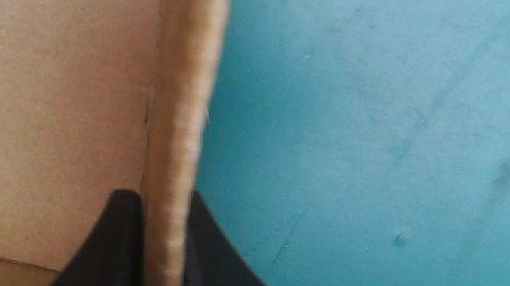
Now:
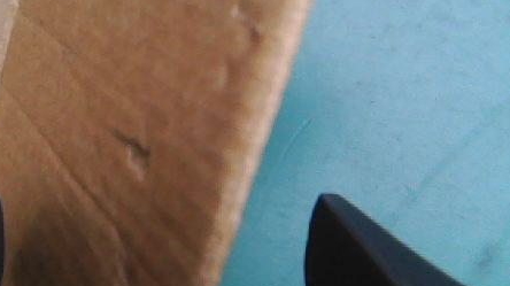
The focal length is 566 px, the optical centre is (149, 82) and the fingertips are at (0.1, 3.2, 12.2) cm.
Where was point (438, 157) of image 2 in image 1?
[446, 77]
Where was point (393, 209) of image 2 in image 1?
[404, 134]
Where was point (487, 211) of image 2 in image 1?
[502, 127]
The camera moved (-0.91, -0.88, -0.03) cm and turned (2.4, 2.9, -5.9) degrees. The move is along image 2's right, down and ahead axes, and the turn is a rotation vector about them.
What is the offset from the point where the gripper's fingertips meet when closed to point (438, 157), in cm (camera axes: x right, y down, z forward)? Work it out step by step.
Same point in image 1: (446, 77)
Lens distortion: small
With the camera's turn undone = (446, 77) rotated by (-2.4, -2.9, 5.9) degrees = (409, 129)
Parallax in x = 409 - 438 = -29 px
Pixels from centre = 409 - 149 = 260 px
Depth = (focal length × move right - pixels from centre × move ahead) / parallax = (566 × (-0.91) - 260 × (-0.03)) / (-29) = (-515.06 - (-7.8)) / (-29) = -507.26 / (-29) = 17.5 cm
Right of the camera = (x - centre x) × depth / focal length = (438 - 149) × 17.5 / 566 = 8.9 cm
Down from the camera = (y - centre y) × depth / focal length = (157 - 82) × 17.5 / 566 = 2.3 cm
From the fingertips = (right, down, depth) - fingertips = (8.9, 2.3, 17.5) - (0.1, 3.2, 12.2) = (8.8, -0.9, 5.3) cm
Would closing now pinch that exact spot? no
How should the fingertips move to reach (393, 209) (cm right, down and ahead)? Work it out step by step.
Same point in image 1: (404, 134)
Lens distortion: small
With the camera's turn undone = (404, 134) rotated by (-2.4, -2.9, 5.9) degrees = (364, 181)
Parallax in x = 364 - 393 = -29 px
Pixels from centre = 364 - 149 = 215 px
Depth = (focal length × move right - pixels from centre × move ahead) / parallax = (566 × (-0.91) - 215 × (-0.03)) / (-29) = (-515.06 - (-6.45)) / (-29) = -508.61 / (-29) = 17.5 cm
Right of the camera = (x - centre x) × depth / focal length = (393 - 149) × 17.5 / 566 = 7.5 cm
Down from the camera = (y - centre y) × depth / focal length = (209 - 82) × 17.5 / 566 = 3.9 cm
From the fingertips = (right, down, depth) - fingertips = (7.5, 3.9, 17.5) - (0.1, 3.2, 12.2) = (7.4, 0.7, 5.3) cm
Would closing now pinch that exact spot? no
